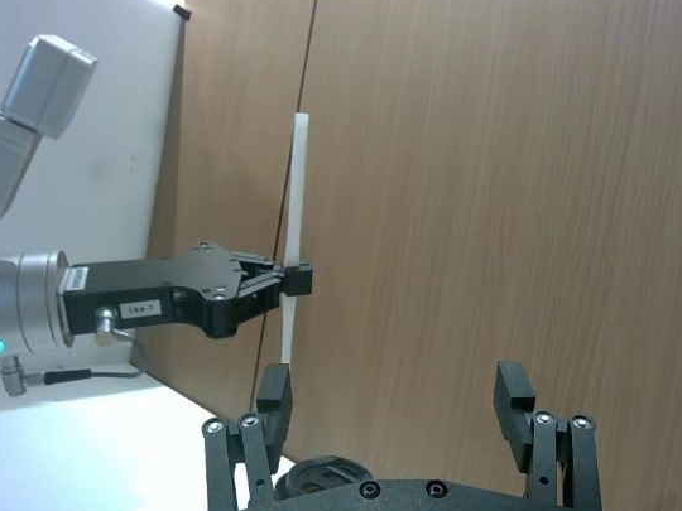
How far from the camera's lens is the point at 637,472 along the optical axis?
396 millimetres

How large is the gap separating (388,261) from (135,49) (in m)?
0.597

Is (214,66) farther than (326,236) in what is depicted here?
Yes

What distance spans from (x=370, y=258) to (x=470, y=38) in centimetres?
26.8

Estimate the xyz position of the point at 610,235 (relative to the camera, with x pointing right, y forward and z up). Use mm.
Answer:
(237, 425, 18)

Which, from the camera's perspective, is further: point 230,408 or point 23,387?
point 230,408

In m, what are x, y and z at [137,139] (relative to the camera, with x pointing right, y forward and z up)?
(-0.356, 0.884, 0.203)

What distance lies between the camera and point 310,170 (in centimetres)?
68.1

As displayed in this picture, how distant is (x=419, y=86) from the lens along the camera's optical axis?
570 mm

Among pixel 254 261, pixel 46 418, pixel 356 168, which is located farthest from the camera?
pixel 46 418

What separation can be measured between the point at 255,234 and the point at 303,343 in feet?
0.610

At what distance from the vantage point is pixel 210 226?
0.820m

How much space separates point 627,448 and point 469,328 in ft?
0.575

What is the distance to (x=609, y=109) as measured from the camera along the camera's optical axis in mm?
434

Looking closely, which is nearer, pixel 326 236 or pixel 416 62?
pixel 416 62

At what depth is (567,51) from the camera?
0.462 meters

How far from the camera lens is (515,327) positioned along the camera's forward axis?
18.73 inches

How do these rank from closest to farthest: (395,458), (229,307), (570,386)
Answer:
(229,307) → (570,386) → (395,458)

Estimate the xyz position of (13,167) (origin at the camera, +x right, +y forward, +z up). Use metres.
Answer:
(-0.157, 0.244, 0.042)

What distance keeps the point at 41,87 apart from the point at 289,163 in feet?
1.581

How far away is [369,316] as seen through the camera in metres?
0.597

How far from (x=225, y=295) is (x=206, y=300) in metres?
0.011

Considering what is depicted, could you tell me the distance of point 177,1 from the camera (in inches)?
35.00
